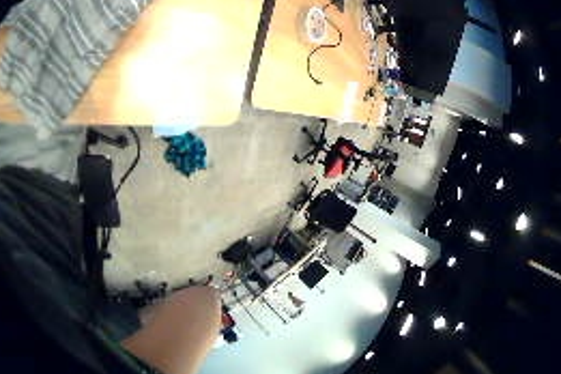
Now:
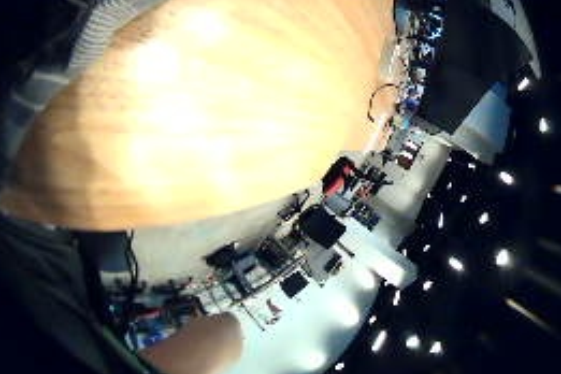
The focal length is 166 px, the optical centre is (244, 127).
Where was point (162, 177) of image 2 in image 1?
[108, 98]
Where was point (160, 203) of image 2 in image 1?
[108, 110]
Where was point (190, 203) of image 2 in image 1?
[120, 113]
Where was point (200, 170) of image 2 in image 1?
[121, 96]
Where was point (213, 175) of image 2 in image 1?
[127, 99]
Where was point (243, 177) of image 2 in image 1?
[143, 102]
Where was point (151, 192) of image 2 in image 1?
[105, 104]
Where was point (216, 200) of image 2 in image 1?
[133, 114]
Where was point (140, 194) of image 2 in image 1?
[101, 105]
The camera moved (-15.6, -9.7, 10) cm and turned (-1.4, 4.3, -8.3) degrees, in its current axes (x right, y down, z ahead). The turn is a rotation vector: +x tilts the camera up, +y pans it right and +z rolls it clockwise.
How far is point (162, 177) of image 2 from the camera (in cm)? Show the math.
In image 1: (108, 98)
Lens distortion: too large to triangulate
Depth by eye: about 7.2 cm
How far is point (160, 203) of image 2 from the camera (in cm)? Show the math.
In image 1: (108, 110)
Lens distortion: too large to triangulate
Depth by eye: about 7.8 cm
